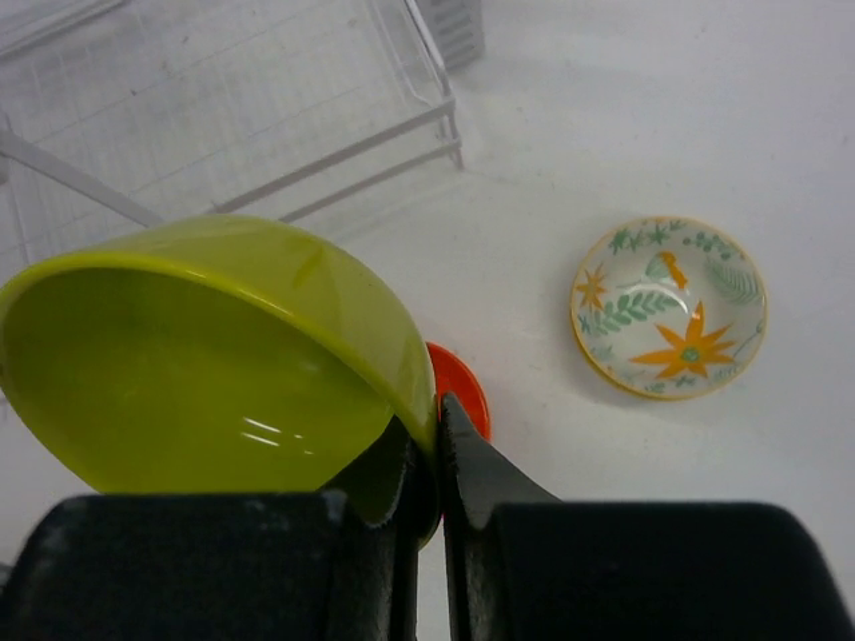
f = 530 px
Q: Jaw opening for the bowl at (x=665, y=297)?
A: 11.9 cm.
